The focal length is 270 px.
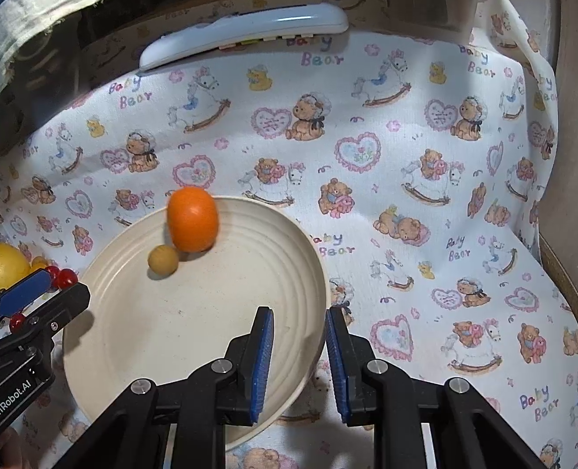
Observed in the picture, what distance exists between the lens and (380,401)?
61 millimetres

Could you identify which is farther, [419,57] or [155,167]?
[155,167]

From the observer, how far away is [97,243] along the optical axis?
0.231 meters

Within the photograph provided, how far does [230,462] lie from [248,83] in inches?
8.95

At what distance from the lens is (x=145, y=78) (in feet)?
0.478

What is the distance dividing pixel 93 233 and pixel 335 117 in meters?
0.254

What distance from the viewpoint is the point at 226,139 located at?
0.189m

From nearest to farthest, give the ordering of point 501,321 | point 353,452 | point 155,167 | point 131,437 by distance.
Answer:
point 131,437
point 353,452
point 501,321
point 155,167

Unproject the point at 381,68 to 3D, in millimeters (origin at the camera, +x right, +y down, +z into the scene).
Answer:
(63, -116, 154)

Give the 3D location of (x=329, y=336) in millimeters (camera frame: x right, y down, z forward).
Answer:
(16, 41, 102)

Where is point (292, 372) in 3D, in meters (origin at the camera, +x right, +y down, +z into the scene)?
(0.001, 0.071, 0.127)

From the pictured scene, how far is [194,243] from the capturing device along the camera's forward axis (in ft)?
0.614

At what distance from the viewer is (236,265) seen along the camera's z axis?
0.628 ft

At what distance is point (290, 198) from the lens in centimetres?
22.4

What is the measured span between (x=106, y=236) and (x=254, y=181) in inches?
6.42

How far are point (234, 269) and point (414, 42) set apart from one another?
211mm

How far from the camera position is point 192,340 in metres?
0.155

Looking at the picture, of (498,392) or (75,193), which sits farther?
(75,193)

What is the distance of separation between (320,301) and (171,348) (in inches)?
3.94

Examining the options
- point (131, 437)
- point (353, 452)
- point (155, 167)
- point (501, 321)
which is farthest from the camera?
point (155, 167)

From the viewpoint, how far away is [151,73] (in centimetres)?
14.5

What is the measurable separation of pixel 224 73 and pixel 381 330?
0.190 meters
